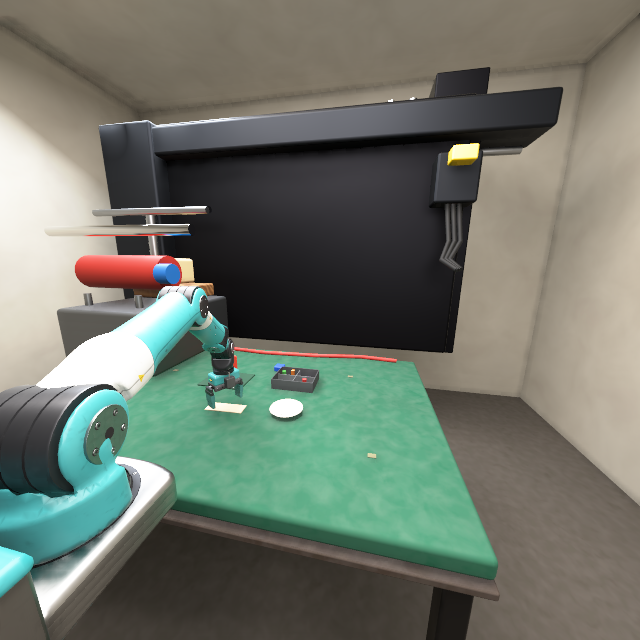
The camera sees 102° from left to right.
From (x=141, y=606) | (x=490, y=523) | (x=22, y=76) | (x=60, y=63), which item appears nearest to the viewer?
(x=141, y=606)

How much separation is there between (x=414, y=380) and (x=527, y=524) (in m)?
0.975

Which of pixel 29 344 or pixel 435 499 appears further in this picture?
pixel 29 344

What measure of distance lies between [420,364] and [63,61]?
398.1 centimetres

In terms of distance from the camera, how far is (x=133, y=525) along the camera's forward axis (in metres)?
0.301

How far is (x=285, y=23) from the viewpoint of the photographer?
1.660m

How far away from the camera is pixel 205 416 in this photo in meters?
0.890

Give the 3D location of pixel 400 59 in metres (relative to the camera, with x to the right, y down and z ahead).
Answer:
(0.607, -1.965, 1.939)

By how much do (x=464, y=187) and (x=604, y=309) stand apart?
51.59 inches

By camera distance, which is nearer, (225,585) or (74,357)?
(74,357)

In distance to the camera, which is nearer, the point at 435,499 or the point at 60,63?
the point at 435,499

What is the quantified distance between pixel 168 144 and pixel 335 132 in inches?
42.70

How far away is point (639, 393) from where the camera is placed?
4.724 ft

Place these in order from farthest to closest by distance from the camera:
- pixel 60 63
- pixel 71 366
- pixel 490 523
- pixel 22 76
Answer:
1. pixel 60 63
2. pixel 22 76
3. pixel 490 523
4. pixel 71 366

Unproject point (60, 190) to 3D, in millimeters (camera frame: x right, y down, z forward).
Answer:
(-2087, -1042, 2067)

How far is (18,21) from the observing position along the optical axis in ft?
5.483

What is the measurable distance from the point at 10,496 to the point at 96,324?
3.878 ft

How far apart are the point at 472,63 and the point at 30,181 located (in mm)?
3426

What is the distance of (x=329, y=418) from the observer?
888 millimetres

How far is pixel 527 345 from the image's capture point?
2434 millimetres

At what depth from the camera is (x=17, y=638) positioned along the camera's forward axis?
0.189 metres

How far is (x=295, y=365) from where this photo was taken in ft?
4.400

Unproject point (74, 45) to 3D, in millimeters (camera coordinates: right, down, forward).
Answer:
(-1770, -1979, 1853)
